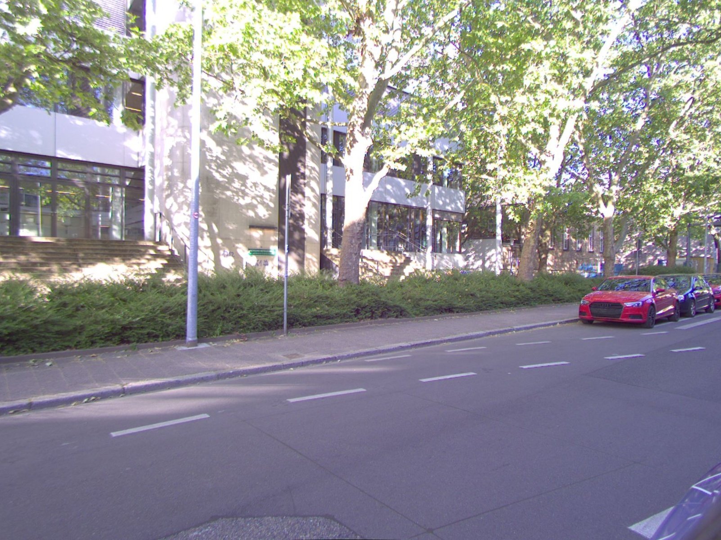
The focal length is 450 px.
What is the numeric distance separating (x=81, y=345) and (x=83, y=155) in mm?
14010

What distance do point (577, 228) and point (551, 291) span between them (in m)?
41.7

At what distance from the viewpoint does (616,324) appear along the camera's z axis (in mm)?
12608

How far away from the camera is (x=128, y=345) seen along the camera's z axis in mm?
7371

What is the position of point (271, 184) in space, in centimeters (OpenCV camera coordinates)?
(-363, -337, 1820)

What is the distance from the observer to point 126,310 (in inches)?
301

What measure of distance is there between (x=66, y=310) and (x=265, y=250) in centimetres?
1075

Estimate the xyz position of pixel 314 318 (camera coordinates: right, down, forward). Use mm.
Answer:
(-1038, 1063, 10063)

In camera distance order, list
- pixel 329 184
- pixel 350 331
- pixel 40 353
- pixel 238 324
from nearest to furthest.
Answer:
1. pixel 40 353
2. pixel 238 324
3. pixel 350 331
4. pixel 329 184

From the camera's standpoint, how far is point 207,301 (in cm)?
909

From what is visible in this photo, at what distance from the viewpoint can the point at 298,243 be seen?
19128mm

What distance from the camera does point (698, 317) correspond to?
14.7m

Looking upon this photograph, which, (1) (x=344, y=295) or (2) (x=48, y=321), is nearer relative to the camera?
(2) (x=48, y=321)

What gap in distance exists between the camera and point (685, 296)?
15443 millimetres

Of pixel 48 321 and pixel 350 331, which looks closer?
pixel 48 321

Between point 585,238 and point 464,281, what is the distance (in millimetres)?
46772

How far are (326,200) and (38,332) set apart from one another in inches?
616

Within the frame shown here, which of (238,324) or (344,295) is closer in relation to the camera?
(238,324)

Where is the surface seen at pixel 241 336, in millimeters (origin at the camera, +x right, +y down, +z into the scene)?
(-2339, 1265, 8735)

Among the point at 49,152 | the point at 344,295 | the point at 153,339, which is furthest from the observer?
the point at 49,152

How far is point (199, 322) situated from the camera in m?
8.23

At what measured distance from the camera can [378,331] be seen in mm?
10092

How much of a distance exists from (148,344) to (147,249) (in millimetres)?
8627
